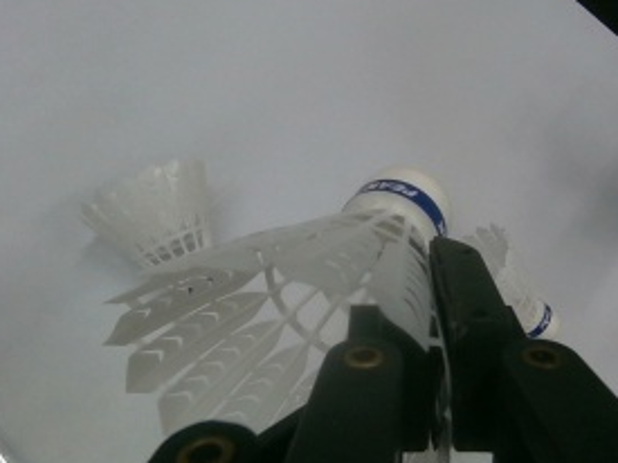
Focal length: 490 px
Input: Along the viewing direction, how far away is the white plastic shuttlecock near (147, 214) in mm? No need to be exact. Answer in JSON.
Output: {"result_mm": 225}
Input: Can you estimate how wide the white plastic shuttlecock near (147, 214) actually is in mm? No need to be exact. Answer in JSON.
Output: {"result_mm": 51}
